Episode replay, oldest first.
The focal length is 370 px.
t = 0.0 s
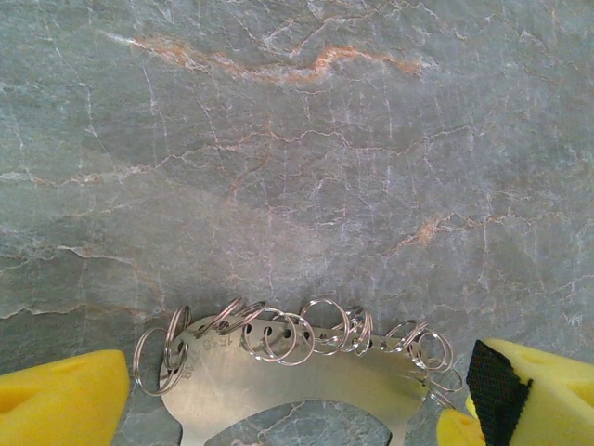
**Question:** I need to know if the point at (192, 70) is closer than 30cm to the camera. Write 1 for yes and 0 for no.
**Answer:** 1

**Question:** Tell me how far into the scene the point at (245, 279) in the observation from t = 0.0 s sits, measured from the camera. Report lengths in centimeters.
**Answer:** 16cm

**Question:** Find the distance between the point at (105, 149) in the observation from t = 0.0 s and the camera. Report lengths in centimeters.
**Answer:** 13cm

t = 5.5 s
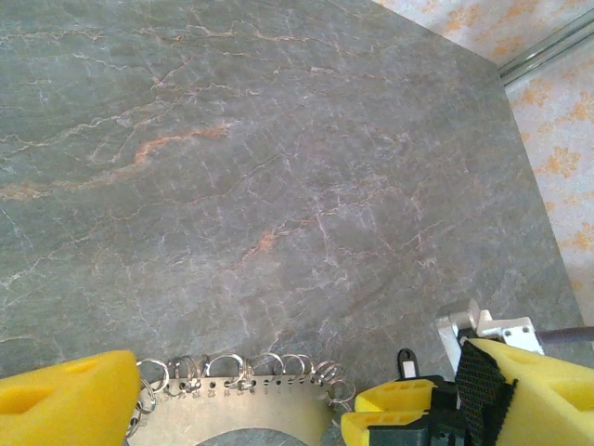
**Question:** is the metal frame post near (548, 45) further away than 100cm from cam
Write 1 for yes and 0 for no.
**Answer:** 0

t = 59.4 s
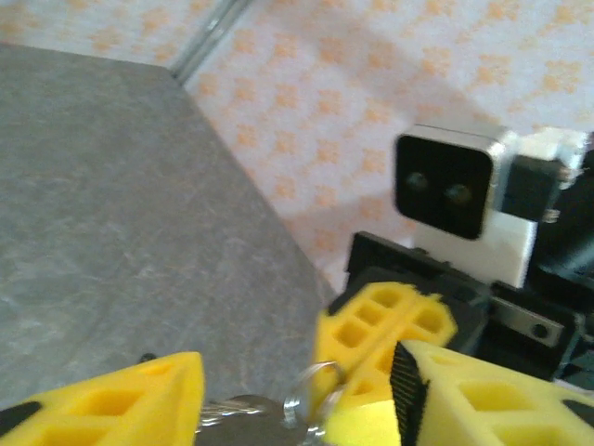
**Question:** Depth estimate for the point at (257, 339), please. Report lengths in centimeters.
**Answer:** 53cm

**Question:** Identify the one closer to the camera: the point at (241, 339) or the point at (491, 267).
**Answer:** The point at (491, 267)

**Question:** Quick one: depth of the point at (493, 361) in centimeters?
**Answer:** 16cm

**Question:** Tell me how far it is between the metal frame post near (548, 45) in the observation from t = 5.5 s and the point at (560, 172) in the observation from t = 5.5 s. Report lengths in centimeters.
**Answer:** 22cm

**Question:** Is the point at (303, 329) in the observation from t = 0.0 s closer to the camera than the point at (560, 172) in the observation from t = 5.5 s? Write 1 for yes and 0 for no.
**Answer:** 1

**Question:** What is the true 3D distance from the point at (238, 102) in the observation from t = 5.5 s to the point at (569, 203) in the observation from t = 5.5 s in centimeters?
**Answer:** 62cm

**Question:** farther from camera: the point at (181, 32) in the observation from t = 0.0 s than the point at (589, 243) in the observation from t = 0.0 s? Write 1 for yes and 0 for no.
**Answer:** 0

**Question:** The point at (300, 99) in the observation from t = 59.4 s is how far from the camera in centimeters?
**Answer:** 73cm

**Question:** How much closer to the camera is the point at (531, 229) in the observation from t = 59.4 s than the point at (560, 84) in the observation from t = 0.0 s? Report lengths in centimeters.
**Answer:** 17cm

